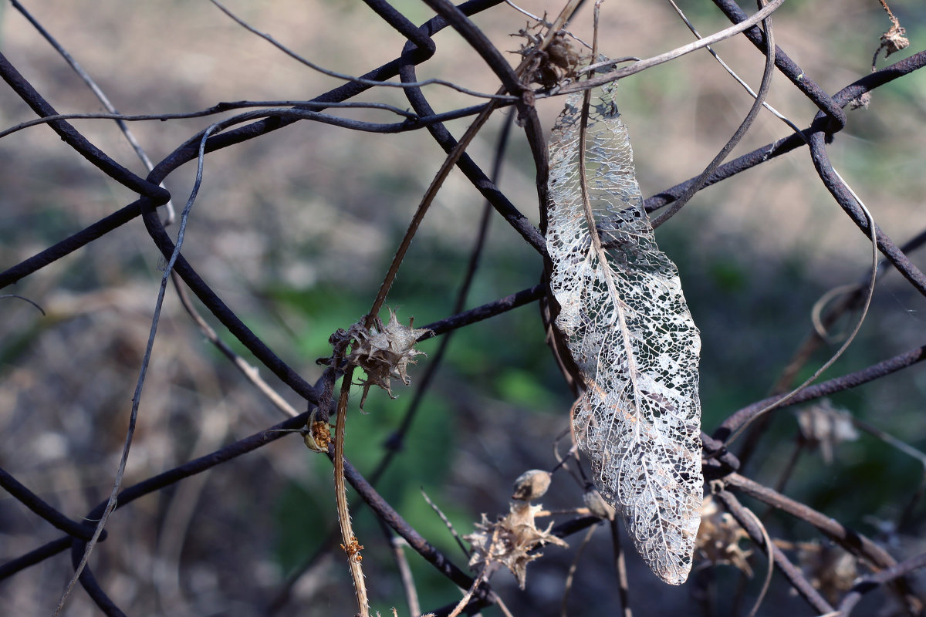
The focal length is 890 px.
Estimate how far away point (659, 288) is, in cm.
16.3
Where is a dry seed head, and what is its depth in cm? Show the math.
Pixel: (384, 352)
Endpoints: (360, 408), (409, 319)
Apparent size = sqrt((409 - 360)^2 + (408 - 319)^2) = 102 px
Actual size ≈ 1.8 cm
Distance = focal length * actual size / apparent size = 890 * 1.8 / 102 = 15.7 cm
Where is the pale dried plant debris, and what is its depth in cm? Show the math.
Pixel: (624, 338)
Endpoints: (576, 94), (672, 583)
Apparent size = sqrt((672 - 576)^2 + (583 - 94)^2) = 498 px
Actual size ≈ 8.9 cm
Distance = focal length * actual size / apparent size = 890 * 8.9 / 498 = 15.9 cm
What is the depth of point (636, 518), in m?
0.156
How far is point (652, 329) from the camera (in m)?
0.161
